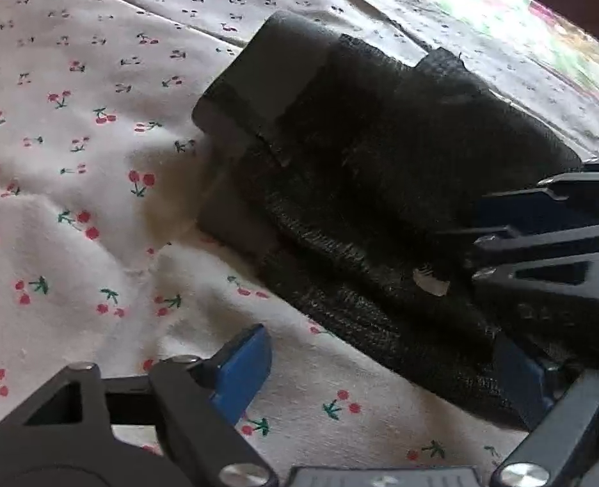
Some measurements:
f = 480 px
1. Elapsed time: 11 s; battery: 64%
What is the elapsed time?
The elapsed time is 11 s.
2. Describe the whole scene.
A bunched-up black garment lies on a white sheet printed with small red cherries and green leaves. Dark gripper fingers with blue pads reach in from the bottom and right edges. A brightly colored patterned fabric shows in the top right corner.
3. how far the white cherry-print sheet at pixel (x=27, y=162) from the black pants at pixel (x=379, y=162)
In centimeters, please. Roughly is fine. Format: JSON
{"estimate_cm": 18}
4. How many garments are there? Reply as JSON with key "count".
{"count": 1}
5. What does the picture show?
A gripper is close to a crumpled black piece of clothing on a cherry-print sheet.
